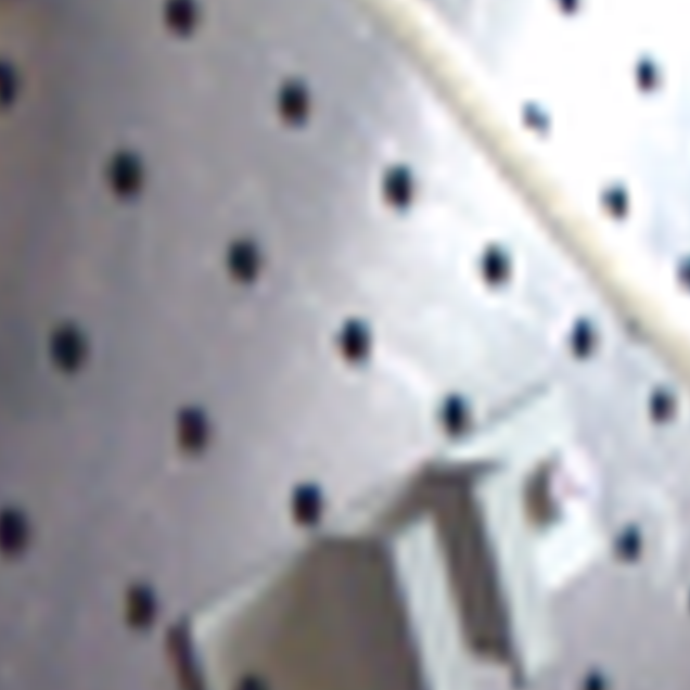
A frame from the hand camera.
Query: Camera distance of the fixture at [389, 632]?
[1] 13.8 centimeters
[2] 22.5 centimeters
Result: 2
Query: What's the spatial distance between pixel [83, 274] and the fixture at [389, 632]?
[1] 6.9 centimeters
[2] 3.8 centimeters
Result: 1
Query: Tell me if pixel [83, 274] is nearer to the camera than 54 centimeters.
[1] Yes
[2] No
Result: 1
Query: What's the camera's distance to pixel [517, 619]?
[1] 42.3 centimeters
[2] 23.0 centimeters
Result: 2
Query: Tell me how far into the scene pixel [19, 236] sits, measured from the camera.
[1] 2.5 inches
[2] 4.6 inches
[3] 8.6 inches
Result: 3
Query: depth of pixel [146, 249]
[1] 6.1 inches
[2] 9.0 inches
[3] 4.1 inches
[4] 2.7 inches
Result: 2
